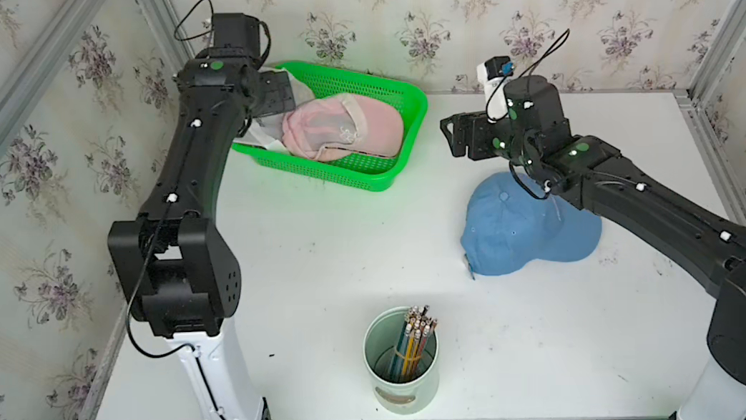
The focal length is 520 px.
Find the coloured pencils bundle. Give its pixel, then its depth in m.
(420, 324), 0.699 m
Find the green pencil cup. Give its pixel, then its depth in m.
(415, 396), 0.787 m
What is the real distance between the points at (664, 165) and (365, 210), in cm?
63.5
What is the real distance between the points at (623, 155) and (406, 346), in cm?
38.5
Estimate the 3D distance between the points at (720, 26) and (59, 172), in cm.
127.9
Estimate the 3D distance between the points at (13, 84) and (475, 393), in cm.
78.6
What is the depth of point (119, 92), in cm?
96.0
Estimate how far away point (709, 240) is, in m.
0.494
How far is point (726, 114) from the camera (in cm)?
119.3
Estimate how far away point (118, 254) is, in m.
0.482
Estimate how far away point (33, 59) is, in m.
0.725
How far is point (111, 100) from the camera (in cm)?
93.6
